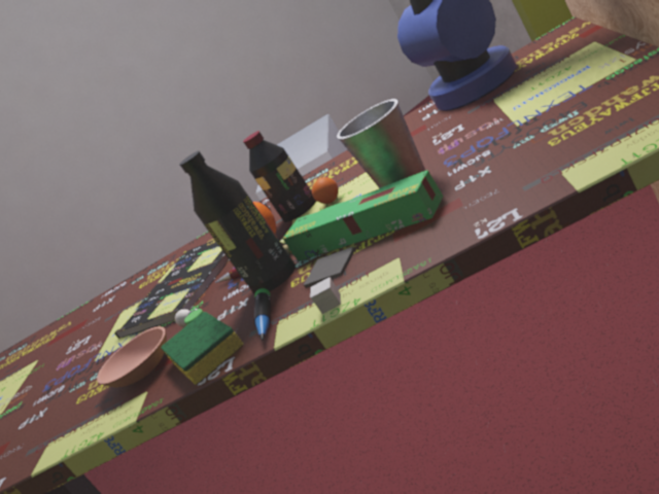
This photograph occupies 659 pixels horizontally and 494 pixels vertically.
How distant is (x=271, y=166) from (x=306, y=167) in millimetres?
1600

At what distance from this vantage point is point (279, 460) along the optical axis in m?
2.175

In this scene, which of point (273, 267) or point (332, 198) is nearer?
point (273, 267)

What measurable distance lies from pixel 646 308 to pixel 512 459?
1.768 feet

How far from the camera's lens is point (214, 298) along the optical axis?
1003 millimetres

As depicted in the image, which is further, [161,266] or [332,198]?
[161,266]

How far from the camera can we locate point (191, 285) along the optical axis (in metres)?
1.071

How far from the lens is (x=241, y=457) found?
230.5 cm

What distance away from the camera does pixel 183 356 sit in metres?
0.813

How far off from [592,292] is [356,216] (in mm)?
1370

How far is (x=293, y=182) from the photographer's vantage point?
1089mm

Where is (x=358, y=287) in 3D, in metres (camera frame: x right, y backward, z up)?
(0.031, -0.778, -0.044)

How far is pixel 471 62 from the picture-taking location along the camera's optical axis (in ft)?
3.612

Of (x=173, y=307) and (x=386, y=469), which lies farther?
(x=386, y=469)

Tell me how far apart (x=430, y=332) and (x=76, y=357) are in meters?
1.388

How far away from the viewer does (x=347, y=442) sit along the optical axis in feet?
6.785

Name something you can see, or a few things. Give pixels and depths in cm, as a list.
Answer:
- marker (263, 311): 82.3 cm
- book (176, 289): 109.4 cm
- cup (382, 144): 89.2 cm
- bowl (134, 357): 95.4 cm

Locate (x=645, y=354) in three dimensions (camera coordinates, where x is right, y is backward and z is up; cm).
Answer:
(73.9, -172.6, -25.2)
